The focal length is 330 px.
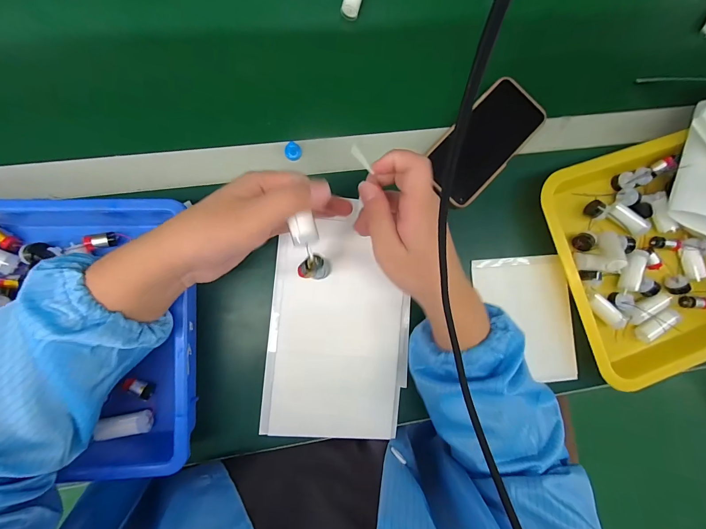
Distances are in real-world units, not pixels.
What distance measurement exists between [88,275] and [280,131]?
16.01 inches

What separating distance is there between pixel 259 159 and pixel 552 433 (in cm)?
41.4

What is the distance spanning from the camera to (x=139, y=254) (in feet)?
0.759

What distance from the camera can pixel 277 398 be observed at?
361 mm

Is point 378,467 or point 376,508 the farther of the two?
point 378,467

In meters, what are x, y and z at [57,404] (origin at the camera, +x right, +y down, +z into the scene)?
(-0.203, 0.096, 0.227)

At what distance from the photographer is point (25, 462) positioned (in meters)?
0.225

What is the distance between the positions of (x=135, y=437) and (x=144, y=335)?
15.1 centimetres

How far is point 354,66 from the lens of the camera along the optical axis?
48.5 centimetres

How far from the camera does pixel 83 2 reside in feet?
1.311

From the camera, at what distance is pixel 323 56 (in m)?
0.481

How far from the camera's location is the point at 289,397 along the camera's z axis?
36.6cm

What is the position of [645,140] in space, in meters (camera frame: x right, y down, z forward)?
(0.361, -0.154, 0.410)

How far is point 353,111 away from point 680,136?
42.6cm

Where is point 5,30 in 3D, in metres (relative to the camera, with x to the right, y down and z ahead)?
(-0.395, -0.266, 0.376)

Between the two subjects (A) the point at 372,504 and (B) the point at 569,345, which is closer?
(A) the point at 372,504

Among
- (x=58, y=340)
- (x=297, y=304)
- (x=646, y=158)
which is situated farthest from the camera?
(x=646, y=158)

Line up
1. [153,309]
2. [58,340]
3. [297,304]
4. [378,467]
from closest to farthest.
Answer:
1. [58,340]
2. [153,309]
3. [378,467]
4. [297,304]

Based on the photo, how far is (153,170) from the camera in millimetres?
352

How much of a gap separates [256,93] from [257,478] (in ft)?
1.673

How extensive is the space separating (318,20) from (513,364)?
0.482 m

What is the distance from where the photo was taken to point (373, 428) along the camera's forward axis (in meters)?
0.373
